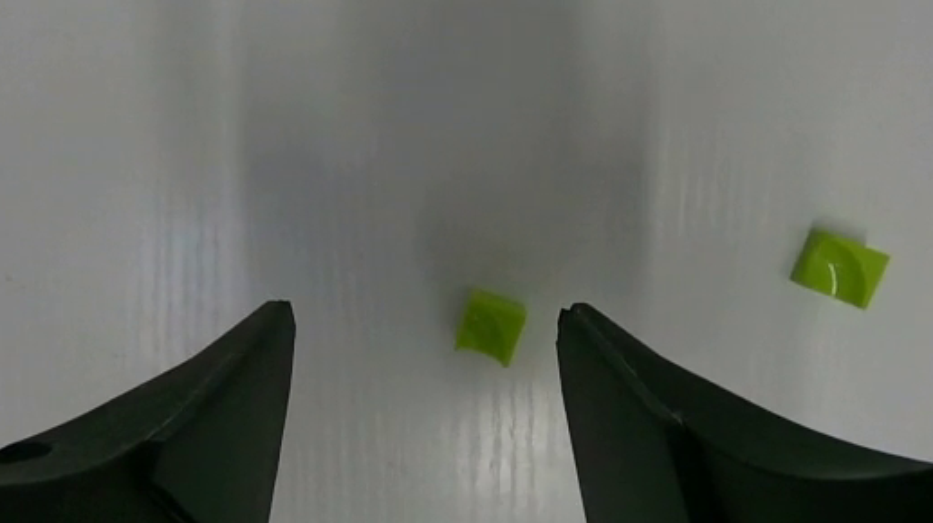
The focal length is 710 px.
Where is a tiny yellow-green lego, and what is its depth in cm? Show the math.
Position in the image: (834, 267)
Edge pixels: (829, 294), (851, 241)
Size in pixels = sqrt((851 - 829)^2 + (294 - 241)^2) = 57 px
Actual size ≈ 1.5 cm
Depth = focal length * actual size / size in pixels = 710 * 1.5 / 57 = 18.7 cm
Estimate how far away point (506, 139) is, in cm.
19.6
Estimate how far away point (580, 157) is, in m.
0.195
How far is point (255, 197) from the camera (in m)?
0.202
